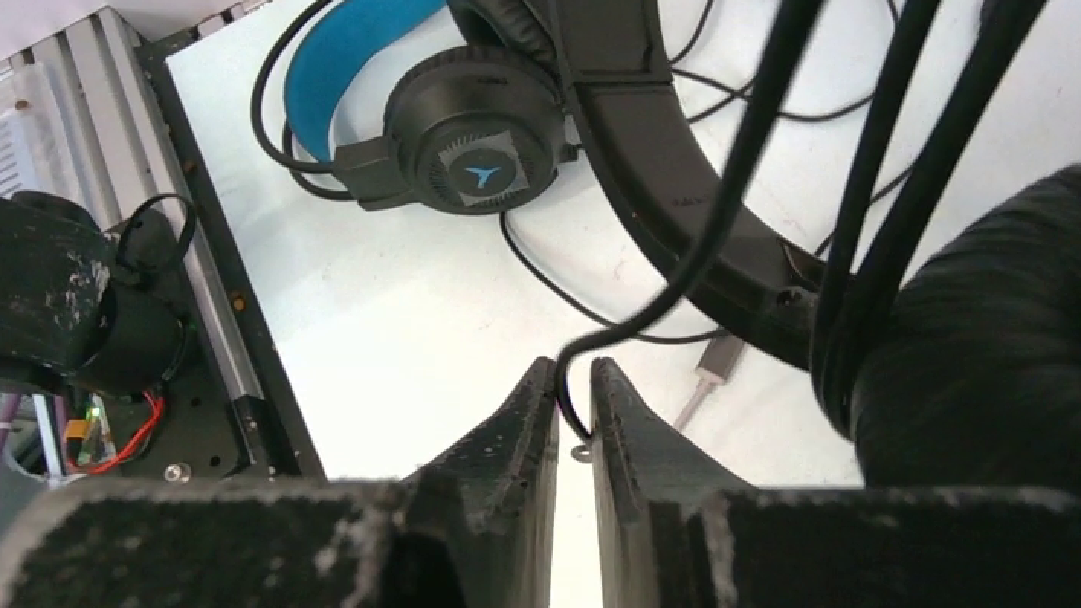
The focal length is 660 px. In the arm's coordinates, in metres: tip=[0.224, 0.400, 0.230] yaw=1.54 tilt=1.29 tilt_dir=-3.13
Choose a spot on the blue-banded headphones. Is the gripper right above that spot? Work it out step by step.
Blue-banded headphones: at (472, 156)
Where the gripper would land: (635, 486)
Offset right in the image ≈ -0.073 m
Offset up in the image ≈ 0.162 m
Image right, in the arm's axes = (cos(yaw), sin(yaw)) = (cos(1.54), sin(1.54)) = (0.031, 1.000)
Image up, in the arm's axes = (-sin(yaw), cos(yaw)) = (-1.000, 0.031)
Move = offset right * image right + offset up * image up = -0.073 * (0.031, 1.000) + 0.162 * (-1.000, 0.031) = (-0.164, -0.068) m
Target = tip + move = (0.224, 0.400) + (-0.164, -0.068) = (0.060, 0.332) m
Length of the move = sqrt((-0.164)^2 + (-0.068)^2) = 0.178 m
Lined up (within 0.02 m)? 0.178 >= 0.02, so no
